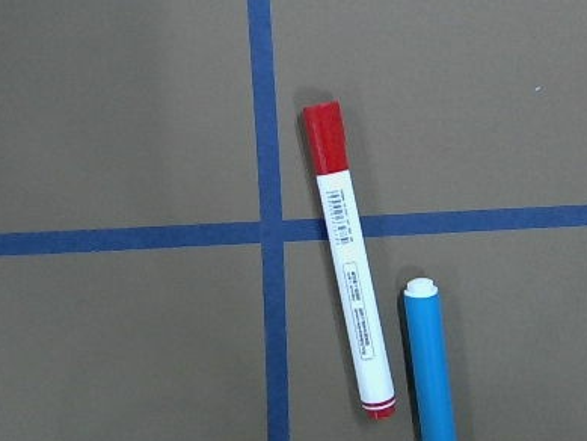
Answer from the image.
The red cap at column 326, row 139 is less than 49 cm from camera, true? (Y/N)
Y
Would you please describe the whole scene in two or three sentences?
A white marker with a red cap lies on a grayish-brown surface, across one of two blue lines that form a cross. To its lower right is a blue pen-like object with a white end, partly cut off by the bottom edge of the photo.
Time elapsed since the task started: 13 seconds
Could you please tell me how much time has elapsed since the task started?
13 seconds have elapsed since the task started.
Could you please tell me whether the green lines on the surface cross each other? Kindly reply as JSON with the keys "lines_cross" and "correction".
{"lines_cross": true, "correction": "The lines on the surface are blue, not green."}
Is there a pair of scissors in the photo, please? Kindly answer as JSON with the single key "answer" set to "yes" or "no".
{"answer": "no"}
